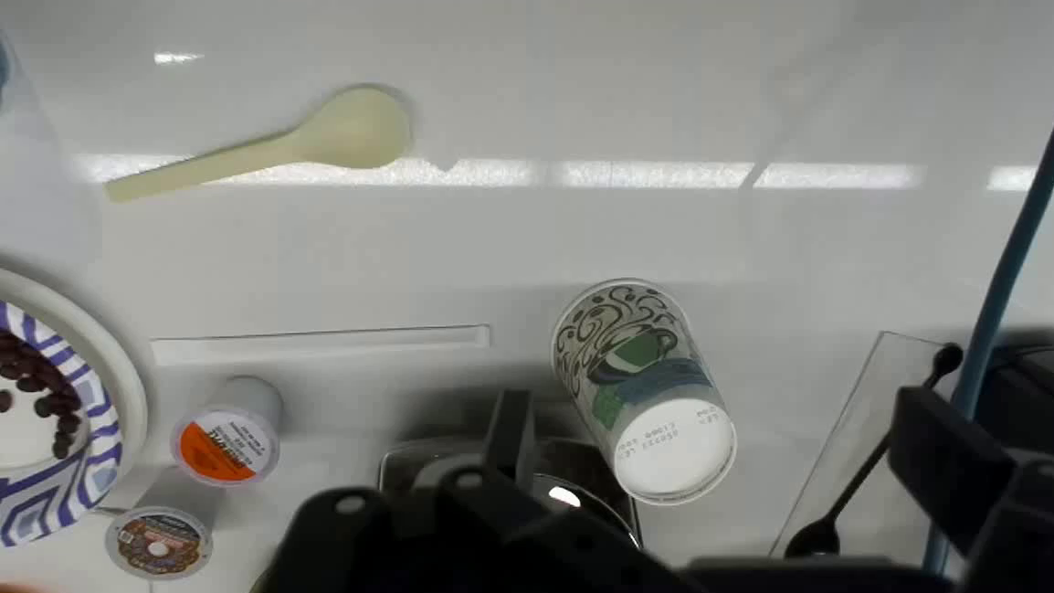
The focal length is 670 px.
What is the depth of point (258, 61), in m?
0.31
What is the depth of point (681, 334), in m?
0.35
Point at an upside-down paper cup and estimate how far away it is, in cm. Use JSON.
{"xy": [640, 393], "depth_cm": 30.9}
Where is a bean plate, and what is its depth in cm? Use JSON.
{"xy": [76, 453], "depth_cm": 35.9}
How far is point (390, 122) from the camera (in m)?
0.33
